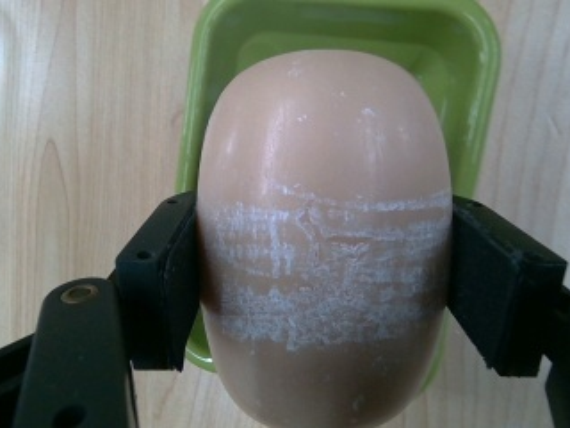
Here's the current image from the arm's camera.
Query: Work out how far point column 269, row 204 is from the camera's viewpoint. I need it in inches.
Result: 2.6
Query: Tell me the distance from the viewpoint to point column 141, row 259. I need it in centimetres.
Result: 6.4
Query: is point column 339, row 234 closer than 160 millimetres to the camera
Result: Yes
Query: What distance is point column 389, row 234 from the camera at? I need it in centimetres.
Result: 6.7
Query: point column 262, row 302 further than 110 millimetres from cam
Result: No
